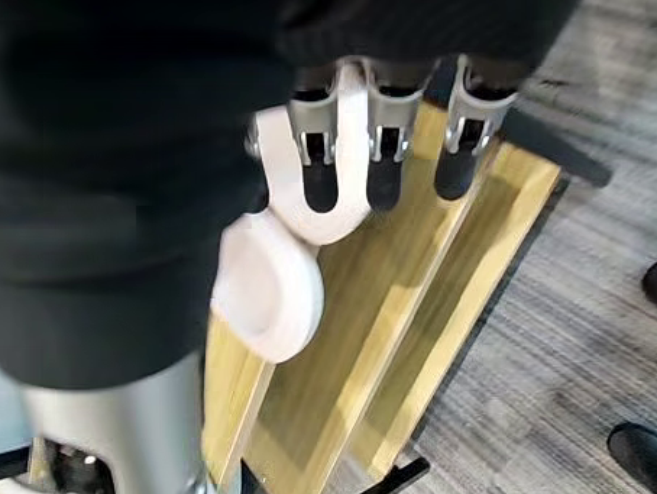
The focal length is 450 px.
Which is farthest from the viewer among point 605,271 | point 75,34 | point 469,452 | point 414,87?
point 469,452

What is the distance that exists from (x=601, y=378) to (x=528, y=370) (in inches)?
3.31

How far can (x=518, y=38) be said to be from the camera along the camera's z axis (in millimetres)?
72

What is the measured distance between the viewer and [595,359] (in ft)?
1.913

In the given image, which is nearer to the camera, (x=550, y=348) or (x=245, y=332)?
(x=245, y=332)

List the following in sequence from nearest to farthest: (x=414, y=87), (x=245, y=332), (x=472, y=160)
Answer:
1. (x=414, y=87)
2. (x=472, y=160)
3. (x=245, y=332)

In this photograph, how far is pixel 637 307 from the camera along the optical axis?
56.1 centimetres

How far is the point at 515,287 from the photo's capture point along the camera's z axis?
649 mm

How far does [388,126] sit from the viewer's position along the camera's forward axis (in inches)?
5.98

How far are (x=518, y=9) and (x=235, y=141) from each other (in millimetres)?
42

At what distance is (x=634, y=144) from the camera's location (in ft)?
1.886

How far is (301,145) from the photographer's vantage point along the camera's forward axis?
0.161 metres

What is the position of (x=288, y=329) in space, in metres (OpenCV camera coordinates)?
(-0.024, 0.050, 0.265)

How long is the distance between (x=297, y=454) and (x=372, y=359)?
0.560 feet

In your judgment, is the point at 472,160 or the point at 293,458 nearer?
the point at 472,160

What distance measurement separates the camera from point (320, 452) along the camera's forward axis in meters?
0.511

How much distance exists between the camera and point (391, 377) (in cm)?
65.4

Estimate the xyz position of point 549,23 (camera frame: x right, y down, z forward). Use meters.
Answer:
(0.031, -0.031, 0.071)

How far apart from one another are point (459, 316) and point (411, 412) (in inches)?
6.39

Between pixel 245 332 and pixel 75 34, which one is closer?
pixel 75 34

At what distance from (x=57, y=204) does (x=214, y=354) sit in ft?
1.184

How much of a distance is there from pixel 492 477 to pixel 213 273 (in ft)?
2.382

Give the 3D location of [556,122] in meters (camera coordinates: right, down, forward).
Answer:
(0.293, -0.157, 0.628)
